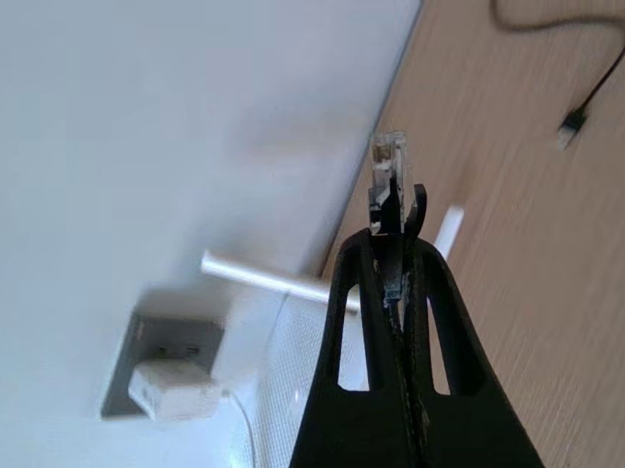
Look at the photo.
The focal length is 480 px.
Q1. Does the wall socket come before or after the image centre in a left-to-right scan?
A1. before

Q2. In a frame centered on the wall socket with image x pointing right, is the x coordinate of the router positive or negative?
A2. positive

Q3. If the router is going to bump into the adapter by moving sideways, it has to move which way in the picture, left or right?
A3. left

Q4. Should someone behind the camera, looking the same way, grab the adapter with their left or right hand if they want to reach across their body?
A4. right

